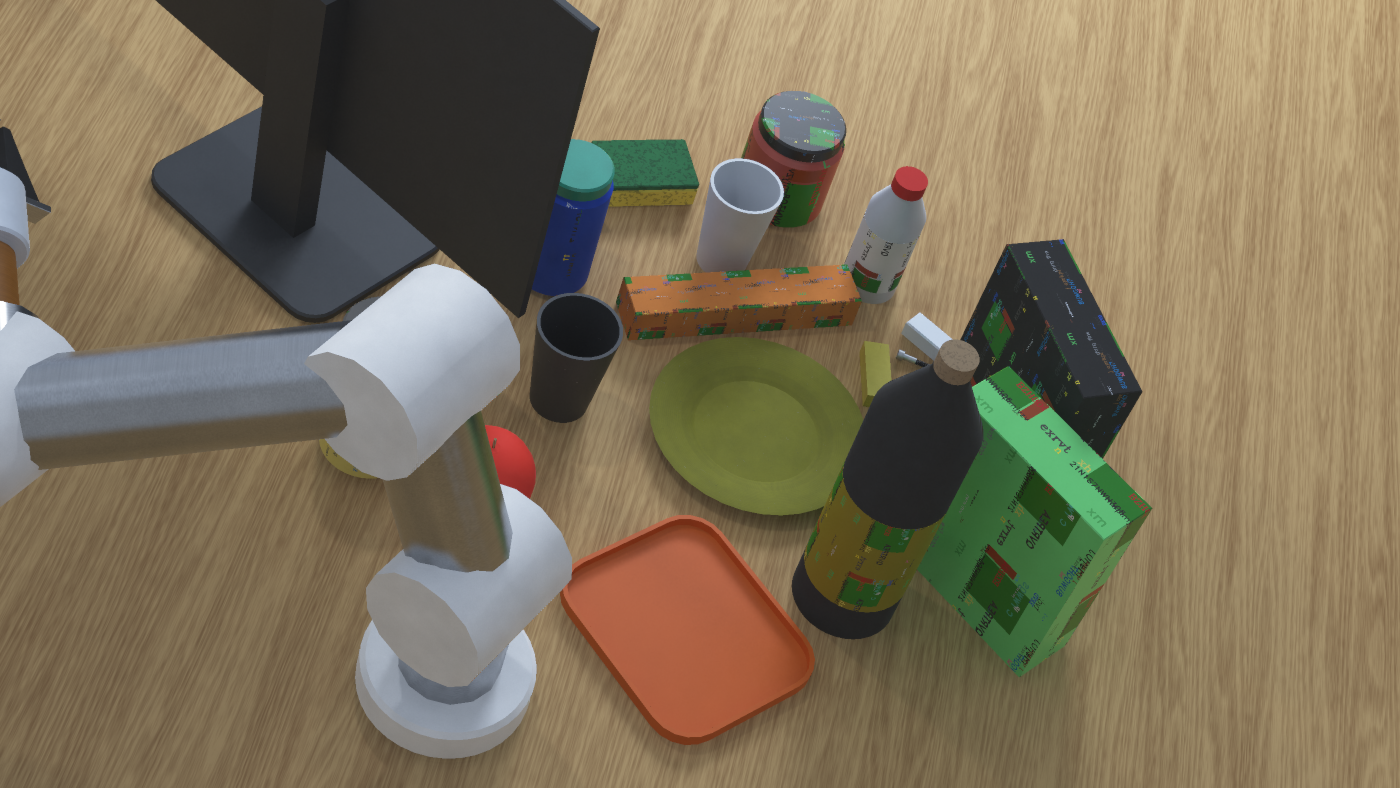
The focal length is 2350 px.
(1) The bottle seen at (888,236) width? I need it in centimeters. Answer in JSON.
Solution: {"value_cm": 5}
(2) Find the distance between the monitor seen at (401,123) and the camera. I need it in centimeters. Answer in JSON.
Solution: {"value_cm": 188}
